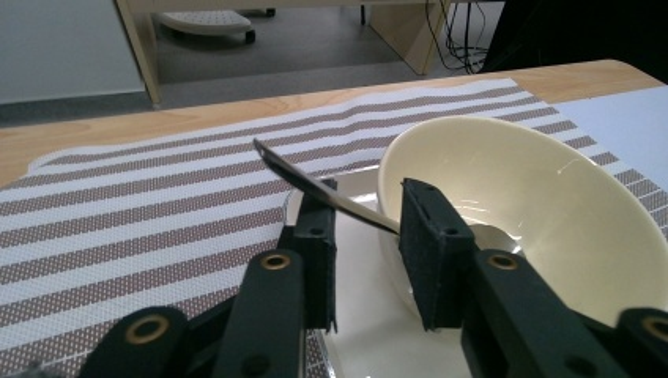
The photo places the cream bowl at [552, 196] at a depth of 182 mm.
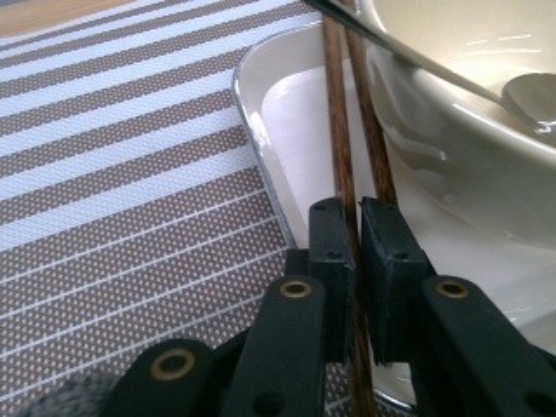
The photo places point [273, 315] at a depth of 62 mm.
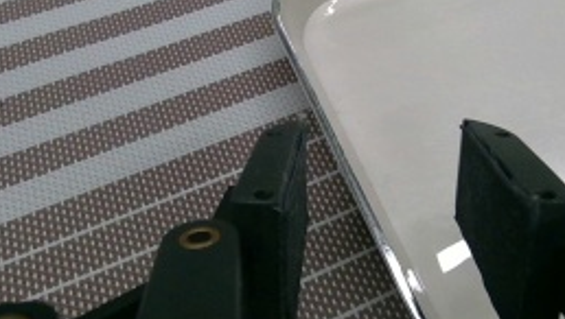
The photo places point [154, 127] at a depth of 153 mm.
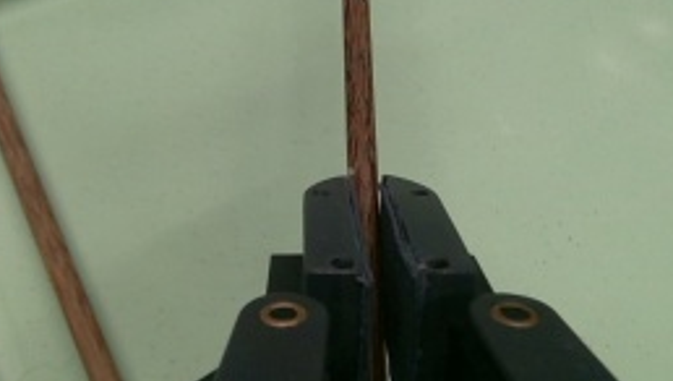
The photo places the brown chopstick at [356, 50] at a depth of 128 mm.
